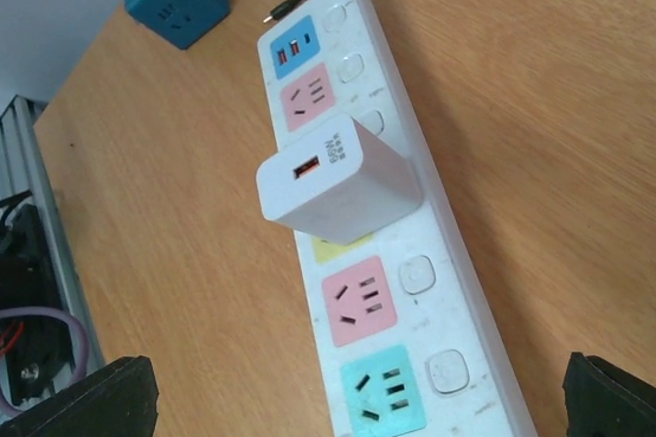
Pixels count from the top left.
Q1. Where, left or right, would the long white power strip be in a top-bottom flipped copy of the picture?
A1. right

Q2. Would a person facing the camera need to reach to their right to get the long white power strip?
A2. no

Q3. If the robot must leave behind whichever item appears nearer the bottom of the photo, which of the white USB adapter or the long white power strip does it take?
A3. the white USB adapter

